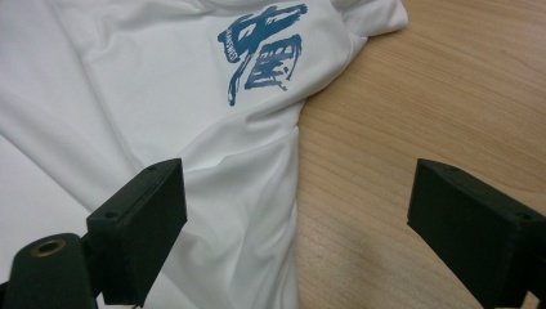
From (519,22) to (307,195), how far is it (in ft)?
0.657

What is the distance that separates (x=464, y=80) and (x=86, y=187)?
23.0 centimetres

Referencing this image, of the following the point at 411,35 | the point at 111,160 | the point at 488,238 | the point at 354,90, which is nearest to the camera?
the point at 488,238

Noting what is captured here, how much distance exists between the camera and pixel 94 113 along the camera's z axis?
6.61 inches

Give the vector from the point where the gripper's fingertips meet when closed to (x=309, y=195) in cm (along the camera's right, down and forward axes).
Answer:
(1.0, 1.4, 3.1)

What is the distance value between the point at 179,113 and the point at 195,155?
32 mm

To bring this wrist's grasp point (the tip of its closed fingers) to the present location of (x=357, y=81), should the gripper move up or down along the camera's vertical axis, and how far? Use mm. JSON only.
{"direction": "up", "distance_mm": 52}

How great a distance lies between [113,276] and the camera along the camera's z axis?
0.202 ft

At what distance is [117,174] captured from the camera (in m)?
0.149

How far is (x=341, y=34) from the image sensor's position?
167 mm

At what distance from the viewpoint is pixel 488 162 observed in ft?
0.484

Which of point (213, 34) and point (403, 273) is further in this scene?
point (213, 34)

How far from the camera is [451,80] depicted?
17.4 centimetres

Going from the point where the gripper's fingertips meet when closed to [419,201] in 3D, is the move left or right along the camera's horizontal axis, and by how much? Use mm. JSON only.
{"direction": "right", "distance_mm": 38}

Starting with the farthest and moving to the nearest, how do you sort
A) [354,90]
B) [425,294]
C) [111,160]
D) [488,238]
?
[354,90]
[111,160]
[425,294]
[488,238]

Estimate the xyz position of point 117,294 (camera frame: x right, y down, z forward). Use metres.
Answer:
(-0.035, 0.032, 0.063)

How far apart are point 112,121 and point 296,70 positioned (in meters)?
0.114

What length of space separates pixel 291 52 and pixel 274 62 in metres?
0.011

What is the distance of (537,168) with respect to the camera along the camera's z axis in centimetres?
14.5

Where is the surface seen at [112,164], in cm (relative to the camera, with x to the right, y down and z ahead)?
(-8.7, 0.5, 15.2)

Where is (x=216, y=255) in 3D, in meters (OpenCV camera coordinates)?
(-0.026, 0.047, 0.130)

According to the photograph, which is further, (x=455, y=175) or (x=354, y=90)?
(x=354, y=90)

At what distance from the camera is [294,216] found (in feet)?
0.451

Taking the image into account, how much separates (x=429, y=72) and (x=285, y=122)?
0.100 meters

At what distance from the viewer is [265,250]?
0.127m

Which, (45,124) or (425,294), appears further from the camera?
(45,124)

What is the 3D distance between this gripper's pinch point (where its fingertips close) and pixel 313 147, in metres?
0.047
